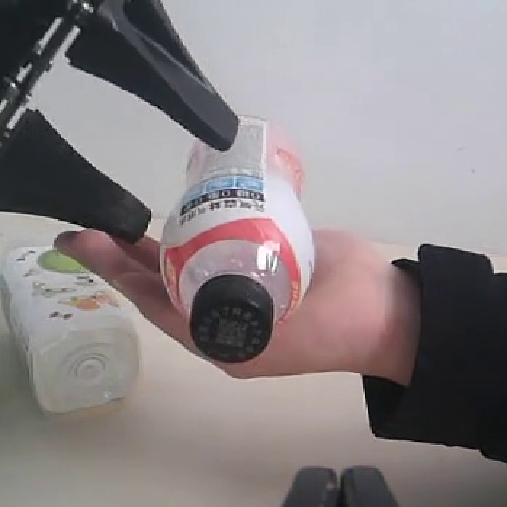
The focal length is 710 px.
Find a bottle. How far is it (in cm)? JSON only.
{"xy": [238, 243], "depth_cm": 23.1}
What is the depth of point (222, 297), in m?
0.215
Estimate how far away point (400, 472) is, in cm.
39.8
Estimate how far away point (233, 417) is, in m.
0.427
